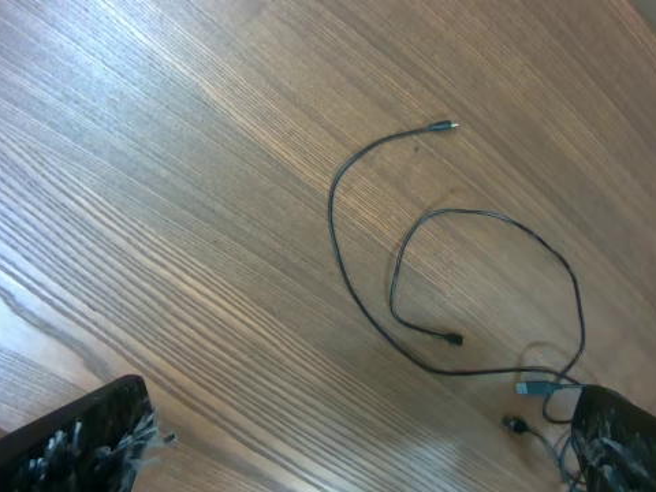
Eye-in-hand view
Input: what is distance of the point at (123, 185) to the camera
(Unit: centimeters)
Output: 40.1 centimeters.
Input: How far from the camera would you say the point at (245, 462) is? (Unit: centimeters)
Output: 44.6 centimeters.
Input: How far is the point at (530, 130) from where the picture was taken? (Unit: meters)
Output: 0.459 meters.
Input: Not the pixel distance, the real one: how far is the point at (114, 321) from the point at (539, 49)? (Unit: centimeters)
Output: 49.9 centimeters.
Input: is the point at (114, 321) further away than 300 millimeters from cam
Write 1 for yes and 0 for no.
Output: 1
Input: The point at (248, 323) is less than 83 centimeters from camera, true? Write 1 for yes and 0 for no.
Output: 1
